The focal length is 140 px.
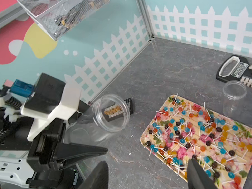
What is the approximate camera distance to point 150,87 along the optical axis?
0.625 m

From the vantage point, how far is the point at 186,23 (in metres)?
0.658

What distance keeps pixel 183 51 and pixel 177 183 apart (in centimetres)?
54.5

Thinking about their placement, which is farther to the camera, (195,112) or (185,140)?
(195,112)

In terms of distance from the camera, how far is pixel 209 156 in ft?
1.212

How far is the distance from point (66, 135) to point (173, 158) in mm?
313

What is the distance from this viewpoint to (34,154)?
0.670 ft

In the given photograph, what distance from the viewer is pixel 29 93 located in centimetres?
16.8

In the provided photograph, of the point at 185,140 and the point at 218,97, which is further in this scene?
the point at 218,97

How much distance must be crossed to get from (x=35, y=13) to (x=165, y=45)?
1.892ft

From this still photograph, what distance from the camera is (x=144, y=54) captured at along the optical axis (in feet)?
2.605

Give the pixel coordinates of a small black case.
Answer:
(129, 105)

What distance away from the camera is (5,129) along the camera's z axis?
21.5 centimetres

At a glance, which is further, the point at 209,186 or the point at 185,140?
the point at 185,140

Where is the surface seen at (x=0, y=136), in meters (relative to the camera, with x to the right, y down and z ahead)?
(-0.161, 0.051, 0.211)

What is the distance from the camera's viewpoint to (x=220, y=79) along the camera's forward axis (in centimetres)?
48.5

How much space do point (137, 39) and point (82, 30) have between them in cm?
34.5

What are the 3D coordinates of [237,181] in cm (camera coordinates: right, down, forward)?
(27.2, 19.8, 30.7)
